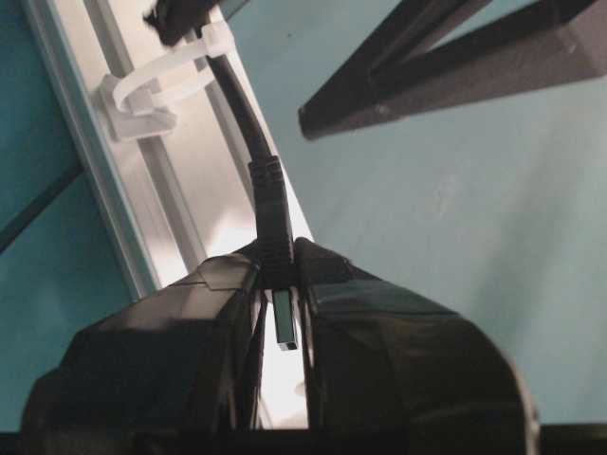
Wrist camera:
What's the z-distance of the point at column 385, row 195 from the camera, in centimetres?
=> Maybe 26.0 cm.
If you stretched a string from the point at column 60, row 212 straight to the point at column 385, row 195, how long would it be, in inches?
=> Estimated: 5.2 in.
